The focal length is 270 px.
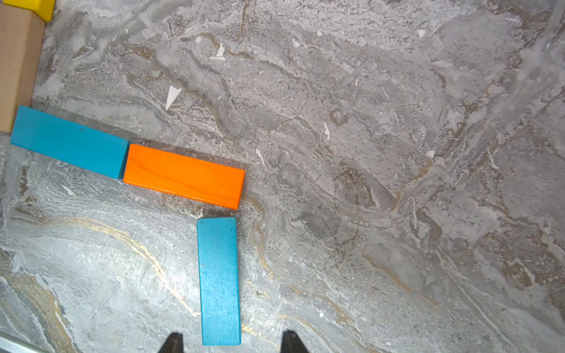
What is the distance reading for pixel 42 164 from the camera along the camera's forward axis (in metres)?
0.19

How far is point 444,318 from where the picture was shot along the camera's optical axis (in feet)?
0.69

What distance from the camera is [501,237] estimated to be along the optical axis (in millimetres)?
226

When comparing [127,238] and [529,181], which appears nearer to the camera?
[127,238]

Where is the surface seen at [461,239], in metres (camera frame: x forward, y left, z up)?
(0.222, -0.130, -0.045)

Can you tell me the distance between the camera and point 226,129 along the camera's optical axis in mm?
218

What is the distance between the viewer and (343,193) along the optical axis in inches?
8.64

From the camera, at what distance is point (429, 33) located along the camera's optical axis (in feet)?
0.78

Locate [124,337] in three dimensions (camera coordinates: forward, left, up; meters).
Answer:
(0.195, 0.133, -0.127)

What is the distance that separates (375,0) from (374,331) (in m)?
0.24

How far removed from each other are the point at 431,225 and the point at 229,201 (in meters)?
0.15

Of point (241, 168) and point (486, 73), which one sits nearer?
point (241, 168)

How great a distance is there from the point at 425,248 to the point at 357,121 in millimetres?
103

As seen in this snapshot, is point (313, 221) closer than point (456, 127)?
Yes

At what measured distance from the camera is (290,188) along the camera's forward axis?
0.21 m

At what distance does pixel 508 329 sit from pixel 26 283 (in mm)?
378

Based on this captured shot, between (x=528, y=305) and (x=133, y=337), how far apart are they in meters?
0.30

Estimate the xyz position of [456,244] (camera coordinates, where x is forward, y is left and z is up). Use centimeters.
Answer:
(22.1, -12.6, -4.8)

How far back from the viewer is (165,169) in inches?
7.53

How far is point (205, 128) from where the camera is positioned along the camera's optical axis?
0.709 feet

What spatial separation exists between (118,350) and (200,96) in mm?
213
